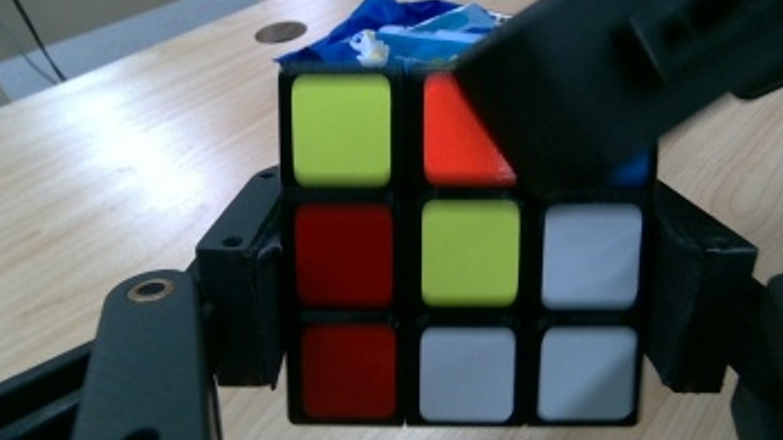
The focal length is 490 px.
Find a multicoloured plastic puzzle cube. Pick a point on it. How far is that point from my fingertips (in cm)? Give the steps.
Where the fingertips would meet: at (442, 197), depth ≈ 11.2 cm
Multicoloured plastic puzzle cube: at (463, 299), depth ≈ 7.8 cm
Forward = object depth − fingertip depth = 7.8 − 11.2 = -3.4 cm
Right of the fingertips ≈ 0.0 cm
Down from the fingertips ≈ 1.6 cm
Distance = √(forward² + right² + down²) = √((-3.4)² + 0.0² + 1.6²) = 3.8 cm
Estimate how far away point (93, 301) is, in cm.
23.2
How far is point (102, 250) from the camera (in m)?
0.258
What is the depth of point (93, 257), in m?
0.254
